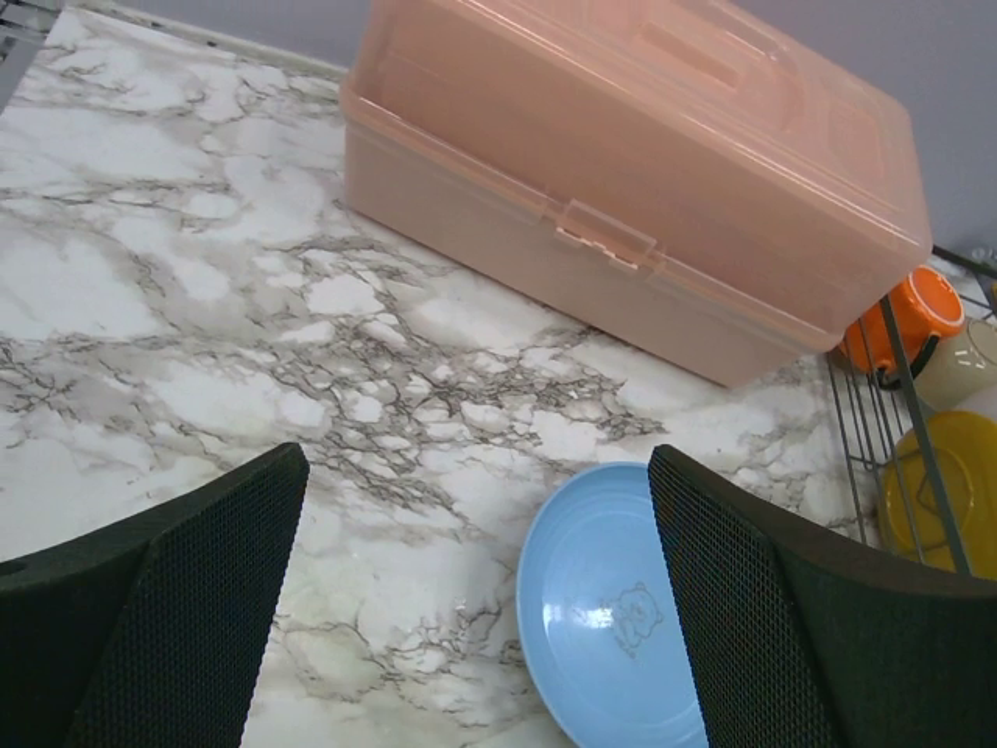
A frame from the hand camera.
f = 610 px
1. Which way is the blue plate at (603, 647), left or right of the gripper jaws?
For the blue plate at (603, 647), it's right.
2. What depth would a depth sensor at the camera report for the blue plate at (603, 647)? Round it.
I'd estimate 39 centimeters.
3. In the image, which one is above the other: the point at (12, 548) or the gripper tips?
The gripper tips appear above the point at (12, 548) in the image.
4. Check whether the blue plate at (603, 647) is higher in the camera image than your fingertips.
No.
